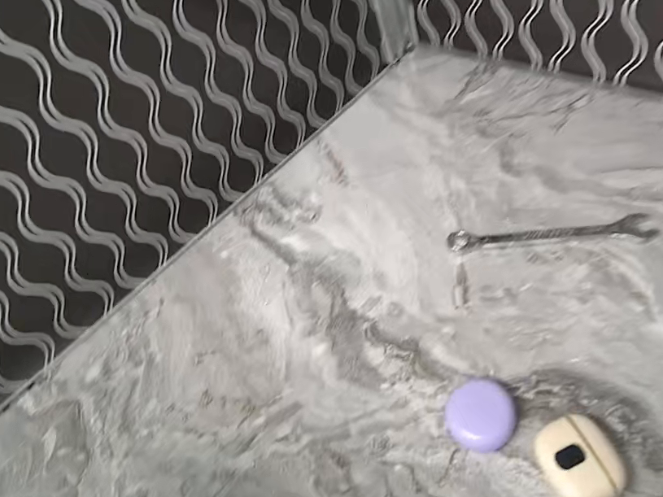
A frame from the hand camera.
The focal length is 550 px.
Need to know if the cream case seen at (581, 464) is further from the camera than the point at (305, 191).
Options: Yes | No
No

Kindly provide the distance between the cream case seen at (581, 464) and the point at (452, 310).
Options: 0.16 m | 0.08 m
0.16 m

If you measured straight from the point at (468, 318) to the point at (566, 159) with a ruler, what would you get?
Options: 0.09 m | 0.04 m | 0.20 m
0.20 m

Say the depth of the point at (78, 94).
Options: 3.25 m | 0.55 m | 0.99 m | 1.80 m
0.55 m

